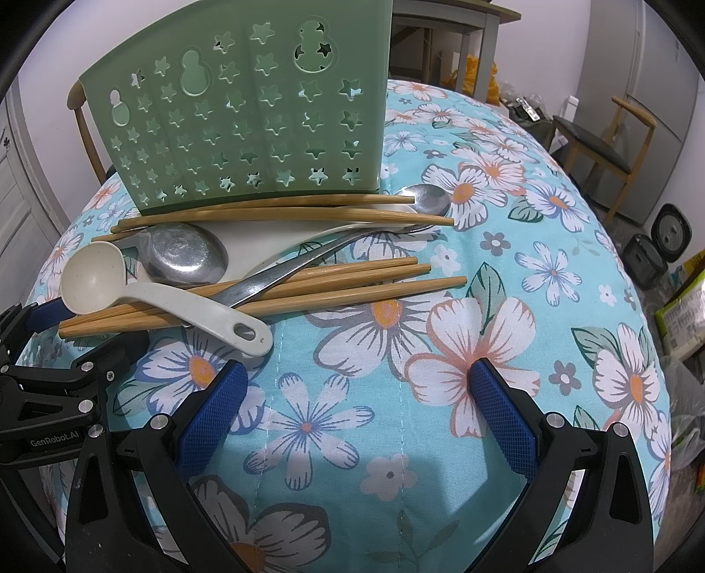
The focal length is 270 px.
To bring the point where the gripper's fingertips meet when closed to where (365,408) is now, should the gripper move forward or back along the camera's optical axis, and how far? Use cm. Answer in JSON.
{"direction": "back", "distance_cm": 3.5}

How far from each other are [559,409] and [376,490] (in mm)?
85

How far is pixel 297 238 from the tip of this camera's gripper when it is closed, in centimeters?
7.3

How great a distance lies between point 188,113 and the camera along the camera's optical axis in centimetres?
9.8

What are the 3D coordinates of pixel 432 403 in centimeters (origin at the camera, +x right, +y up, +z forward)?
(2.7, -4.4, 9.5)

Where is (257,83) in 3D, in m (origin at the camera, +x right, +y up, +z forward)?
(-0.048, 0.095, 0.091)

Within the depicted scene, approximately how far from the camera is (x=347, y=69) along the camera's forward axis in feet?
0.29

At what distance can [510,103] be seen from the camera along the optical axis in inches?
44.59

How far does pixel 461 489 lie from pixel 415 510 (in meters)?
0.02

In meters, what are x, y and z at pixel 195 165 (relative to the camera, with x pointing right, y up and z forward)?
(-0.096, 0.072, 0.124)

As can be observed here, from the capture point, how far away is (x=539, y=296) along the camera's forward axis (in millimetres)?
121

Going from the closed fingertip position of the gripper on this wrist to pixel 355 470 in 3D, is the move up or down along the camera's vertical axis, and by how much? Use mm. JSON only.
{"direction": "down", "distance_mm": 25}

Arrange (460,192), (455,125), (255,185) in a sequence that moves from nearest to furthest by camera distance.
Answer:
1. (255,185)
2. (460,192)
3. (455,125)

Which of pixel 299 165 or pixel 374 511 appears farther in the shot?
pixel 299 165

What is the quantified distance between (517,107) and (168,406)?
1.77 metres

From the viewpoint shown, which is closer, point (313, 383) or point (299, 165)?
point (313, 383)

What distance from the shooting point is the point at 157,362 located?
0.10 meters

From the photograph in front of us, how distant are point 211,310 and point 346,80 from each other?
0.375 feet

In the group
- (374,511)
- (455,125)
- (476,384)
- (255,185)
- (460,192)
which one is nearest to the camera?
(374,511)

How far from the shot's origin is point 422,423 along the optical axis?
0.09 meters

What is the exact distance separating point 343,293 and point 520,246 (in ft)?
0.35

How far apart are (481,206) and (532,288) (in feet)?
0.21

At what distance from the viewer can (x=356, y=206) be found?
14.4cm

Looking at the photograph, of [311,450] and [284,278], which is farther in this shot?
[284,278]

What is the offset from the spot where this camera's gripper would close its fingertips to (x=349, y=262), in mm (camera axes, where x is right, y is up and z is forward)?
(-7, 50, 5)

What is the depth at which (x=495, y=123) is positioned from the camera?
270mm

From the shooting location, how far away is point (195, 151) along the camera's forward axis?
117mm
